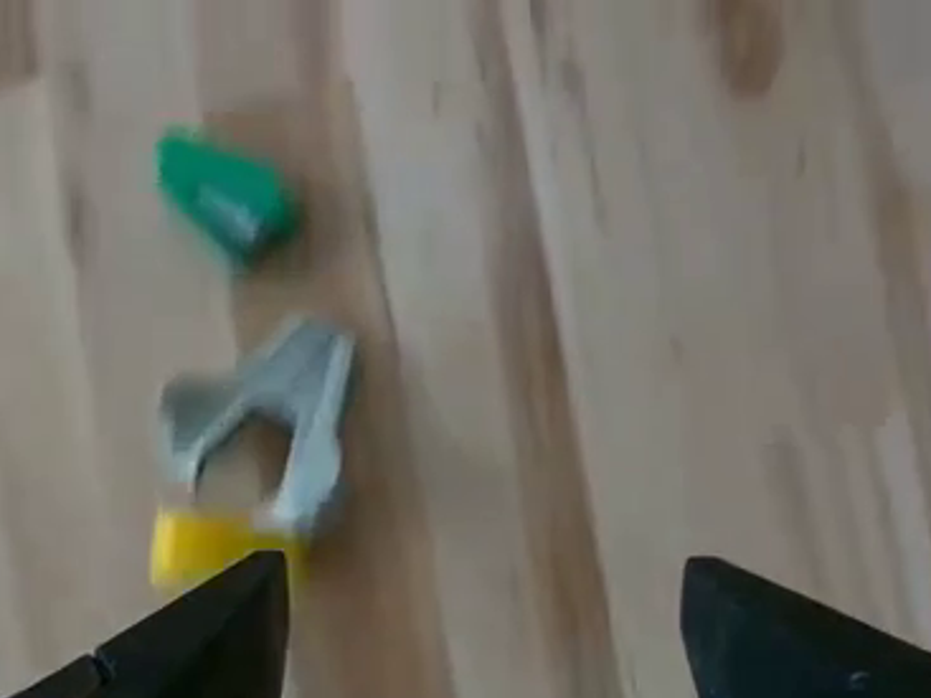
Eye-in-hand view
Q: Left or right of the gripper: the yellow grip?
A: Left
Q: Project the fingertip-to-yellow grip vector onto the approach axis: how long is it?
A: 8.6 centimetres
